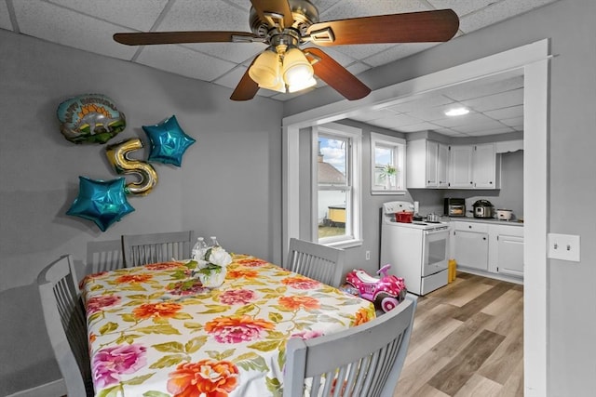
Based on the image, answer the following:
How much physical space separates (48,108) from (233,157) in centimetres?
138

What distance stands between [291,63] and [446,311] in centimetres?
316

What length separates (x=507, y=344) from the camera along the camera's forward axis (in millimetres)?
2582

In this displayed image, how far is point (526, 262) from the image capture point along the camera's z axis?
1.55 m

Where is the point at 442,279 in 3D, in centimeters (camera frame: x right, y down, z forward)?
(198, 111, 405)

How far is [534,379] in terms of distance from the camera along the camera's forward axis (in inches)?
59.7

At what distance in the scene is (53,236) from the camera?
2.01 m

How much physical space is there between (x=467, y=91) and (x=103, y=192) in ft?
10.1

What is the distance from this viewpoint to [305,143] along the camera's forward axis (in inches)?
133

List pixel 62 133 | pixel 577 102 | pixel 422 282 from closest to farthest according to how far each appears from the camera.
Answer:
pixel 577 102 < pixel 62 133 < pixel 422 282

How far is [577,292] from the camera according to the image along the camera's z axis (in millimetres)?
1424

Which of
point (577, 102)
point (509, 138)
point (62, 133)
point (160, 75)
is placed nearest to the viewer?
point (577, 102)

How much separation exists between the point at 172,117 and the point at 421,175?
3.56 metres

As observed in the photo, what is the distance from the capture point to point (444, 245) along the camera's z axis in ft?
13.4

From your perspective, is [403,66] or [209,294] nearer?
[209,294]

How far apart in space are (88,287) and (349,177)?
3.09m

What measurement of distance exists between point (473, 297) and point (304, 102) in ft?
10.3

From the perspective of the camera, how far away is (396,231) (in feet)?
13.3

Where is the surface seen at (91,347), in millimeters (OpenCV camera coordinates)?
(-660, 476, 947)

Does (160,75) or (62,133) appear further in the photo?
(160,75)

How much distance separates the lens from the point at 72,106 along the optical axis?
6.41ft

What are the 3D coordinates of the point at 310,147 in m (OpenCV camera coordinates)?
(0.15, -0.59, 3.42)

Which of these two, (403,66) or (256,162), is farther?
(256,162)
